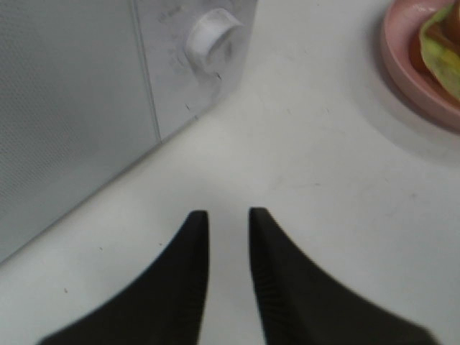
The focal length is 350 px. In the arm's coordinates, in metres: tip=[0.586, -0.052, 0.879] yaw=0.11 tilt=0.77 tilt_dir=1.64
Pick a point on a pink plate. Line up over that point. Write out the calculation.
Pink plate: pixel (405, 17)
Where the gripper would land: (213, 283)
Gap right in the image ~ 0.198 m
Gap up in the image ~ 0.272 m
Image right, in the arm's axes = (cos(yaw), sin(yaw)) = (cos(0.11), sin(0.11)) = (0.994, 0.110)
Image up, in the arm's axes = (-sin(yaw), cos(yaw)) = (-0.110, 0.994)
Move = gap right * image right + gap up * image up = 0.198 * (0.994, 0.110) + 0.272 * (-0.110, 0.994) = (0.167, 0.292) m
New position = tip + move = (0.586, -0.052) + (0.167, 0.292) = (0.753, 0.240) m
Distance to move = sqrt(0.167**2 + 0.292**2) = 0.336 m
Lined up before the move (within 0.02 m)? 0.336 >= 0.02, so no
